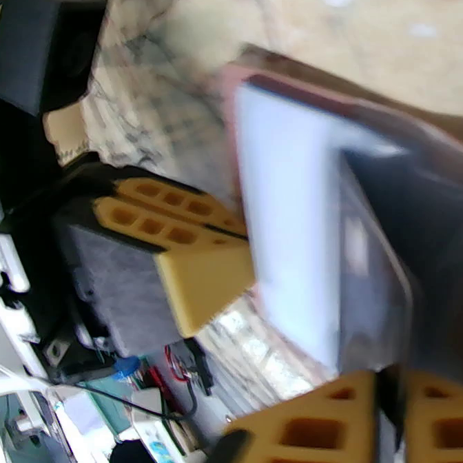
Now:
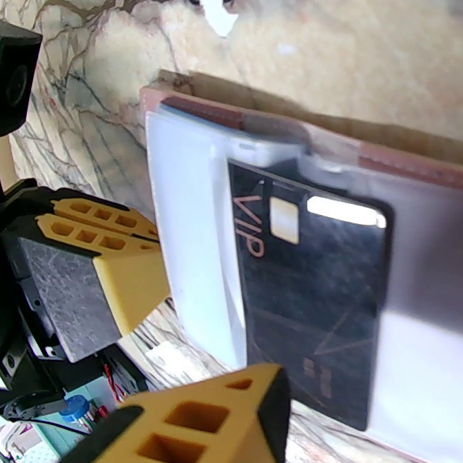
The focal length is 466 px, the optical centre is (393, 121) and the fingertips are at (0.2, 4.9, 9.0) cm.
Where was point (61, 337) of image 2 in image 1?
[114, 330]
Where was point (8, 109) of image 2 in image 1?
[66, 80]
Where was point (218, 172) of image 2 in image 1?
[319, 165]
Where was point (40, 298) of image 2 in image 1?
[92, 289]
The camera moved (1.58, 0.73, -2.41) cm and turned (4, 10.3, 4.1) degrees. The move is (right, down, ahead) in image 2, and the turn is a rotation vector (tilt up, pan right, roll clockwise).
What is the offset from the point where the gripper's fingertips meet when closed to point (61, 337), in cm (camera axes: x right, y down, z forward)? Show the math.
Match in image 1: (114, 330)
Lens distortion: too large to triangulate
Depth ≈ 13.3 cm
Right of the camera ≈ -13.5 cm
Down from the camera ≈ 8.8 cm
Offset = (right, down, depth) - fingertips = (-13.5, 8.8, 13.3) - (0.2, 4.9, 9.0) = (-13.7, 3.9, 4.3) cm
If I closed now, would that point be between the fingertips? no
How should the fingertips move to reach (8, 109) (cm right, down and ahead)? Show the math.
Match in image 1: (66, 80)
Lens distortion: too large to triangulate
Depth ≈ 13.5 cm
Right of the camera ≈ -15.5 cm
Down from the camera ≈ -0.5 cm
Offset = (right, down, depth) - fingertips = (-15.5, -0.5, 13.5) - (0.2, 4.9, 9.0) = (-15.7, -5.4, 4.5) cm
If I closed now, would that point be between the fingertips? no
